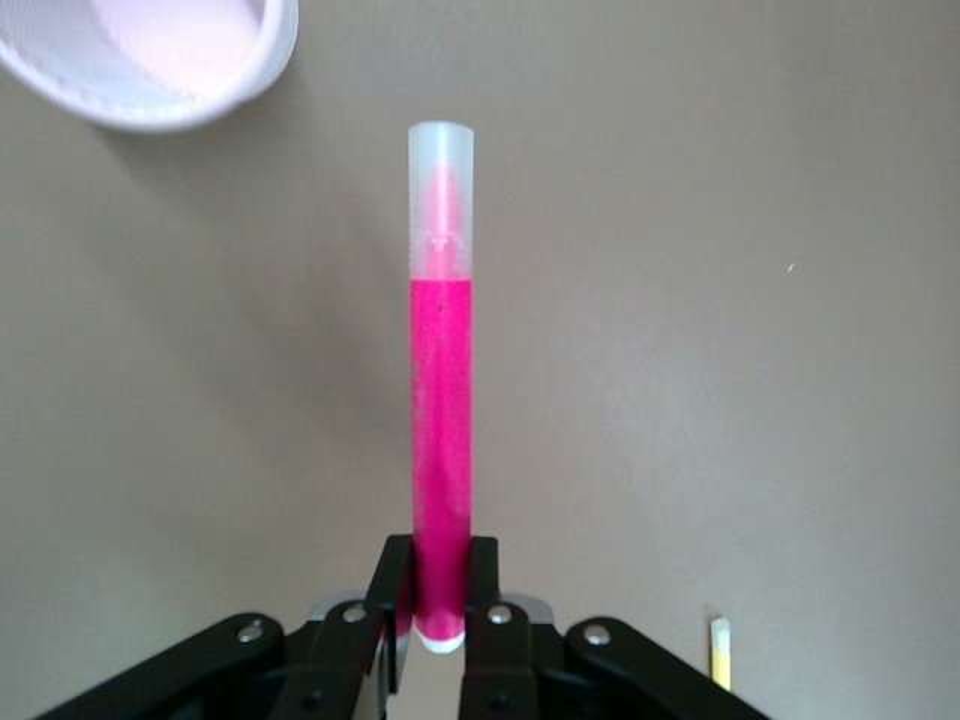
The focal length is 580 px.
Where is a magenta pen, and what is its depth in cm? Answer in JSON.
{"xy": [441, 146], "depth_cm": 12.4}
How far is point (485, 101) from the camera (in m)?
0.29
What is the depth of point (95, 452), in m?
0.33
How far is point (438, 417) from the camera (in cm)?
13.2
